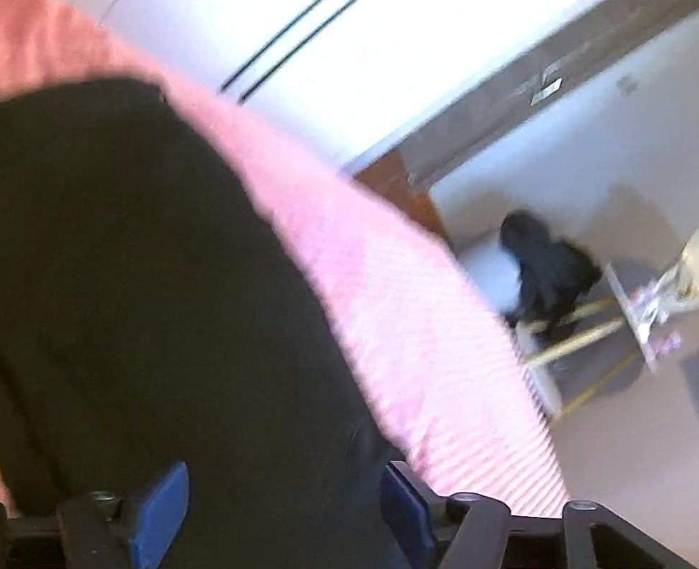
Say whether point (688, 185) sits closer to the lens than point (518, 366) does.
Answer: no
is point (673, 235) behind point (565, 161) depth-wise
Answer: no
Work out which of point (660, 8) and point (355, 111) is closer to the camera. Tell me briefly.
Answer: Point (355, 111) is closer to the camera.
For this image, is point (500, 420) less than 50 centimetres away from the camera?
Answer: no
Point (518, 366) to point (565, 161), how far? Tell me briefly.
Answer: Around 215 centimetres.
